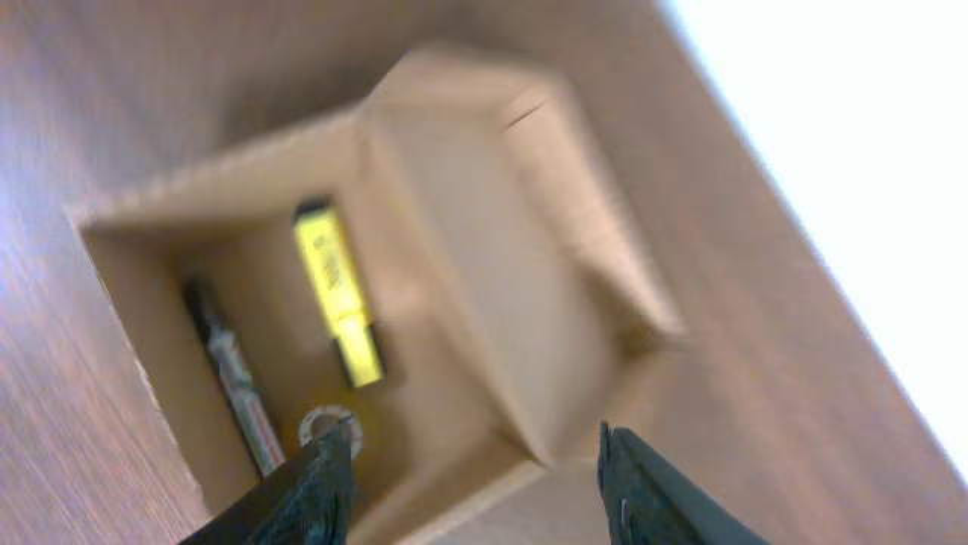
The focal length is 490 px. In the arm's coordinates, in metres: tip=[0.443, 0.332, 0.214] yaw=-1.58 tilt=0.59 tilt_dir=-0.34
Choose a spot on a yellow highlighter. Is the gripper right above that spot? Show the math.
Yellow highlighter: at (318, 226)
Spot straight below the gripper: (405, 368)
Error right in the image ~ -0.055 m
Error up in the image ~ 0.086 m
Image right, in the arm's axes = (cos(yaw), sin(yaw)) = (cos(-1.58), sin(-1.58)) = (-0.009, -1.000)
Image up, in the arm's axes = (-sin(yaw), cos(yaw)) = (1.000, -0.009)
Move = error right * image right + error up * image up = -0.055 * (-0.009, -1.000) + 0.086 * (1.000, -0.009) = (0.086, 0.054) m
Goal = tip + move = (0.443, 0.332) + (0.086, 0.054) = (0.529, 0.386) m
Distance to move = sqrt(0.086**2 + 0.054**2) = 0.102 m
Lined up (within 0.02 m)? 0.102 >= 0.02, so no
